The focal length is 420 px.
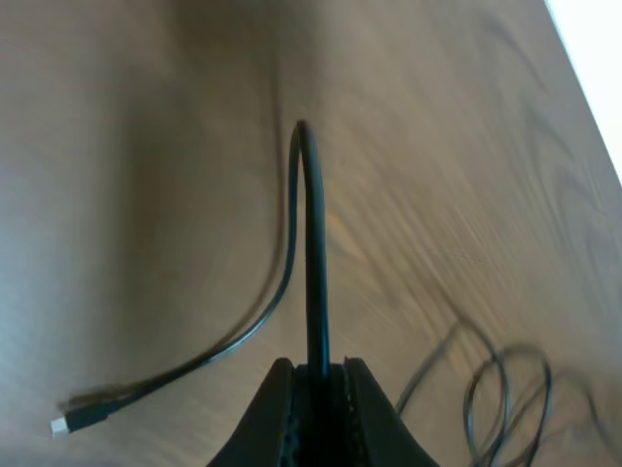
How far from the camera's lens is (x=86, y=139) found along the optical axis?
0.701 ft

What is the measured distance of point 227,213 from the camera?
258 mm

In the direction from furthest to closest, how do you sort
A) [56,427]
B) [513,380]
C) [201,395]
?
[513,380], [201,395], [56,427]

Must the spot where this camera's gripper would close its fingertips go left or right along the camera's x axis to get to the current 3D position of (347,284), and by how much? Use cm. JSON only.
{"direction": "right", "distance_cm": 2.7}

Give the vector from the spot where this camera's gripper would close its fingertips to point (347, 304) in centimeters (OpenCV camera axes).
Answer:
(2.7, 1.9, 22.2)

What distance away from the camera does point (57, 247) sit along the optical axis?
0.697 ft

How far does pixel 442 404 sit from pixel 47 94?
0.388 m

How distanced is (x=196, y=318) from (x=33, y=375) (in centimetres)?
8.5

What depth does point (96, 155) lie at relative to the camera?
21.7 cm

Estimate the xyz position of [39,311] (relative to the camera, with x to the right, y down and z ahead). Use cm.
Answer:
(-13.6, 3.9, 21.2)

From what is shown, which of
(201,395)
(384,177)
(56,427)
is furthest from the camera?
(384,177)

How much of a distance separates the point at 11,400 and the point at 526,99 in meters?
0.465

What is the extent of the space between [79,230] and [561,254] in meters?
0.487

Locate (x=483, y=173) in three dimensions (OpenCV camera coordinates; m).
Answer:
(0.160, -0.056, 0.385)

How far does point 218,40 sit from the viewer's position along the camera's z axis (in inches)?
9.54

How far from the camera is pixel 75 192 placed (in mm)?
214

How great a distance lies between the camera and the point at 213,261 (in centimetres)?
25.7

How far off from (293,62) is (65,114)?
13.6 cm

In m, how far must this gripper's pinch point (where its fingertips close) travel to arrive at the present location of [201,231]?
0.173

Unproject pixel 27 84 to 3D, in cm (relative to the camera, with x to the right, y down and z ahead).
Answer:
(-13.3, -7.0, 19.8)

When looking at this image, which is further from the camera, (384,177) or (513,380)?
(513,380)

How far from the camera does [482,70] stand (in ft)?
1.204

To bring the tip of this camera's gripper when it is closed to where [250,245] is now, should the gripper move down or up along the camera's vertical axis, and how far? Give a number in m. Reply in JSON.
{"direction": "up", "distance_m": 0.026}

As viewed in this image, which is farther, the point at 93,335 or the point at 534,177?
the point at 534,177

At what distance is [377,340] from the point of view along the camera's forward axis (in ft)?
1.108

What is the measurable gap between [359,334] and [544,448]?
370 millimetres

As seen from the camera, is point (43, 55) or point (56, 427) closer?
point (43, 55)
